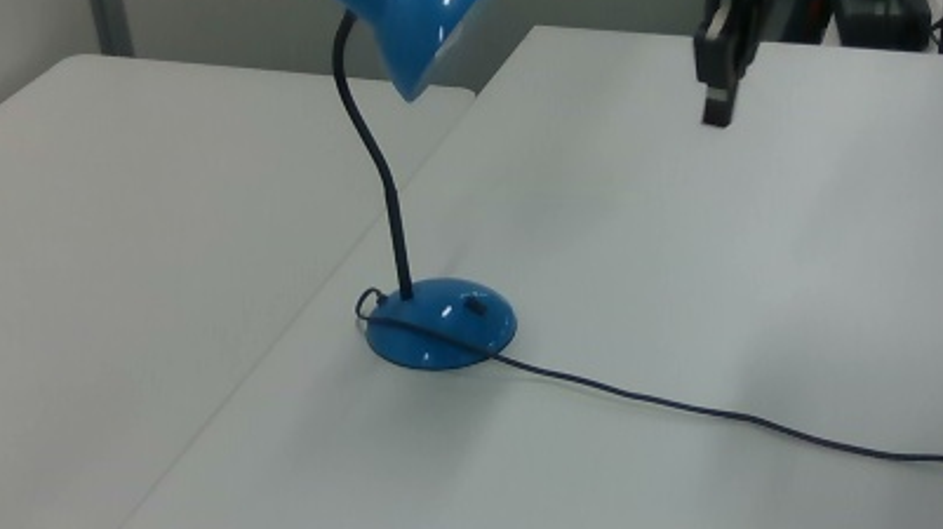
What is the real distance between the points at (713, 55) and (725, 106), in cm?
6.7
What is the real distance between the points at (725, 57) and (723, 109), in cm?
6.8
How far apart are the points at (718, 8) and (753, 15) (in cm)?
3.2
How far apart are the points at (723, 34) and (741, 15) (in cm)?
3.3
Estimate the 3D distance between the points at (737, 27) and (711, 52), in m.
0.03
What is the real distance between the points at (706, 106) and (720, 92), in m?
0.02
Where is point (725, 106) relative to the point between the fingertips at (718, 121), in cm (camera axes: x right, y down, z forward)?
0.2, -0.7, -1.9
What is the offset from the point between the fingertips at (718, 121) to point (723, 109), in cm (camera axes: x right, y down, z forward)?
-0.1, -0.5, -2.3
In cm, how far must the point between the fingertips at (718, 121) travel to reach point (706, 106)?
2.4
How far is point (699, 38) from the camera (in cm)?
107.6
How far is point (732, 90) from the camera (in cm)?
114.1
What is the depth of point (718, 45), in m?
1.07
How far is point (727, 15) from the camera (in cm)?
107.8
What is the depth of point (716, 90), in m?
1.14
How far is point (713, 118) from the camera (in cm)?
115.3
